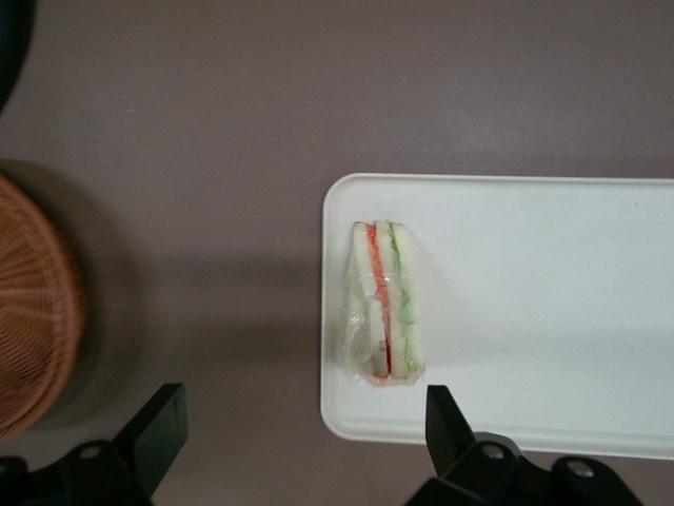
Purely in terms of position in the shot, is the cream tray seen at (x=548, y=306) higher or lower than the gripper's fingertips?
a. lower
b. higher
b

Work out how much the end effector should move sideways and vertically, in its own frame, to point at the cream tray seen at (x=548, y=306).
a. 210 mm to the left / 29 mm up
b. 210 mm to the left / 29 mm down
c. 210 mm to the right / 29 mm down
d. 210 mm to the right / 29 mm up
c

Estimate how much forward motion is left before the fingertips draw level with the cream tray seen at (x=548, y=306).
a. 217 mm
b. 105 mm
a

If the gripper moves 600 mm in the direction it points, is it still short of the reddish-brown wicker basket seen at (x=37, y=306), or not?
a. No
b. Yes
a

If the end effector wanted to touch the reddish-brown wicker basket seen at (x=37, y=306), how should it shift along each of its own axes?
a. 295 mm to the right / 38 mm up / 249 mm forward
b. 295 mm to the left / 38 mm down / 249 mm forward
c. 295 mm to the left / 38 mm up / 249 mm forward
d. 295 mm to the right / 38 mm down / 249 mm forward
b

